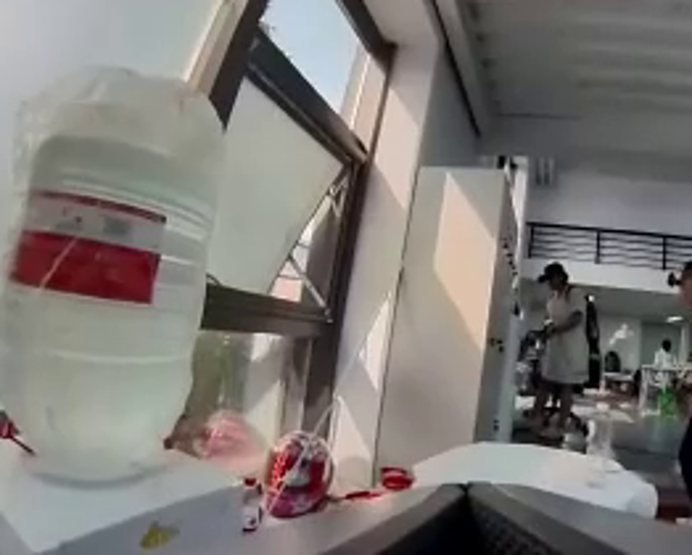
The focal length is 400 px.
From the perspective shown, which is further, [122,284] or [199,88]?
[199,88]

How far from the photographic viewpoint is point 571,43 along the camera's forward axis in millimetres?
1735

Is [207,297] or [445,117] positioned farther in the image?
[445,117]

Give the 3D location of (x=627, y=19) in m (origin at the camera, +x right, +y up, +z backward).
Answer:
(1.270, 1.304, -1.436)

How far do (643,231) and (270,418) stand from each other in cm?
379.5

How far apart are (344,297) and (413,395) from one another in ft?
1.660

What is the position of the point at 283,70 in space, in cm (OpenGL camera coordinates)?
(-22.8, 68.1, -128.9)

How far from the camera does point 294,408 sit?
1.769m

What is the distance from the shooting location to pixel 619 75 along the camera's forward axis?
1804 millimetres

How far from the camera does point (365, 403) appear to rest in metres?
1.623

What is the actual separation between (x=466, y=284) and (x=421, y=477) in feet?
2.564

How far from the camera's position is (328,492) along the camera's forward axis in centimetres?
135.7

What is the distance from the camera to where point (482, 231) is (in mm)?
1499

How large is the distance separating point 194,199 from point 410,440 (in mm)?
1344

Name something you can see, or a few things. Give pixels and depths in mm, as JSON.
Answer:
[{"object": "bottle", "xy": [106, 276], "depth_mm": 392}]

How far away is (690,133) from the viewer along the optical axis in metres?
1.899

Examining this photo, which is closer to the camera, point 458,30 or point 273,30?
point 273,30

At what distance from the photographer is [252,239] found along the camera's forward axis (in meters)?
1.409
